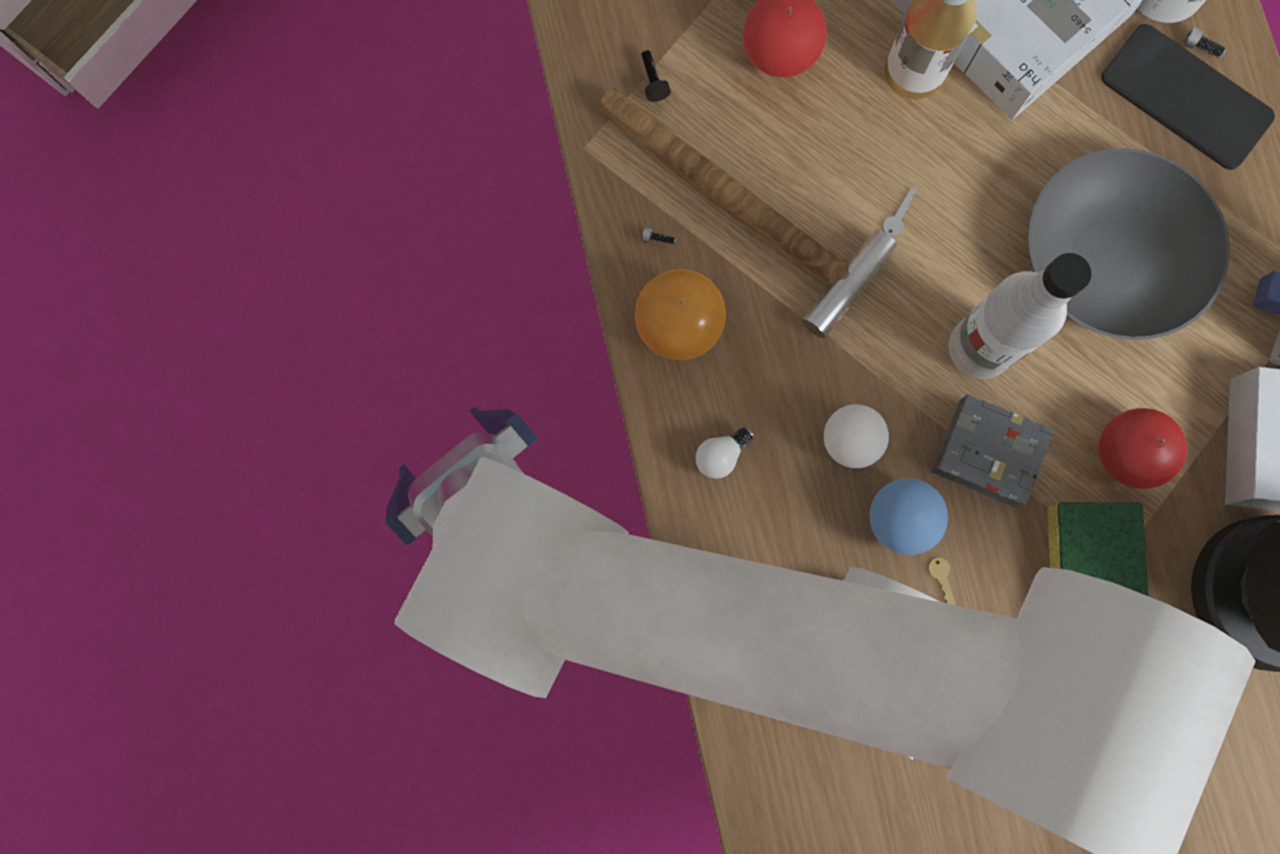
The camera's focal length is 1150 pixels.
Q1. Could you estimate how far the hammer at (761, 216) is from the camera?
A1. 106.2 cm.

Q2. Estimate the distance between the camera and the surface at (1235, 465).
A2. 102.7 cm.

Q3. Compared with the surface at (558, 511), is the surface at (683, 170) farther from the camera?
A3. Yes.

